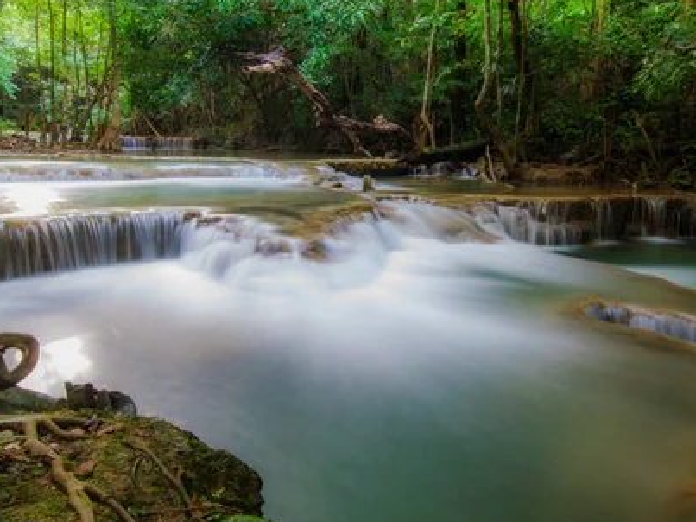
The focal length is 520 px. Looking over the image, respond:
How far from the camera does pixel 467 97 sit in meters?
13.2

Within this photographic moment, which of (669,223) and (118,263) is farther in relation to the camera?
(669,223)

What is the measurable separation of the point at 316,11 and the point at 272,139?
24.6 feet

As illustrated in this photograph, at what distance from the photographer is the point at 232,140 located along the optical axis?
20.3m

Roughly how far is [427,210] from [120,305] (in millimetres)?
4123

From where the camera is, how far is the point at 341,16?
1264cm

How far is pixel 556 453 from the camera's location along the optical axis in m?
2.45

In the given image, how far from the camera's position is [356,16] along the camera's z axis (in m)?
12.6

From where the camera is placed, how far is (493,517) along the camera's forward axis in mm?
2080

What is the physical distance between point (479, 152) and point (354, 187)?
12.7 ft

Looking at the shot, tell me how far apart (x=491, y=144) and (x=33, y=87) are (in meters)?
23.2

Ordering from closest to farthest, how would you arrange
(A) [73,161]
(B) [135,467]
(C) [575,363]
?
(B) [135,467] → (C) [575,363] → (A) [73,161]

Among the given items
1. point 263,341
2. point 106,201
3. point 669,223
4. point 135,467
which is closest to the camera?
point 135,467

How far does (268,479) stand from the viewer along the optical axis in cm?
239

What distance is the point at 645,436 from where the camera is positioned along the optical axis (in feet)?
7.97

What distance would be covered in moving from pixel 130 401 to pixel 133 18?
46.2 ft

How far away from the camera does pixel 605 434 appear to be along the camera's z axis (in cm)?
253

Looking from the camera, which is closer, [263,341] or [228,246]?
[263,341]

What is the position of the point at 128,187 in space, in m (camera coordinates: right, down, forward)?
(-3.39, -1.15, 8.39)

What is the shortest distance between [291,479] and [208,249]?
3517 mm

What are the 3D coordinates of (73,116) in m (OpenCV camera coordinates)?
(-9.54, -5.06, 18.91)

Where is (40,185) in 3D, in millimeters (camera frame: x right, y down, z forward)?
(-4667, -1156, 8316)
